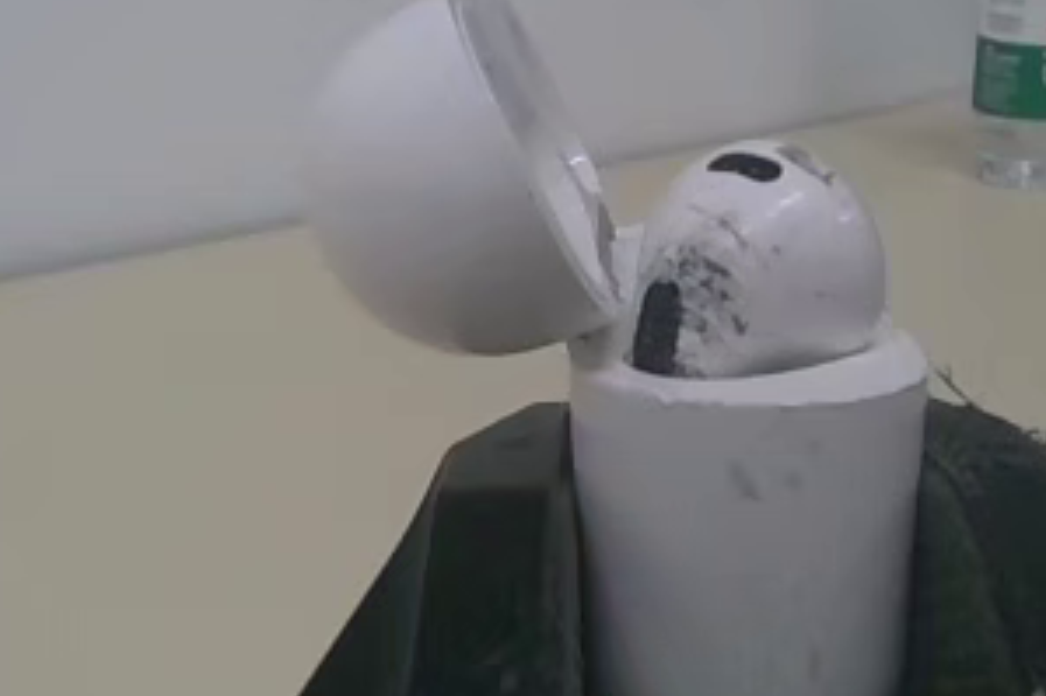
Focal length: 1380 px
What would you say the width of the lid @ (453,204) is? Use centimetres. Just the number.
1.5
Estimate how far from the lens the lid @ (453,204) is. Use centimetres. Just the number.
7.2
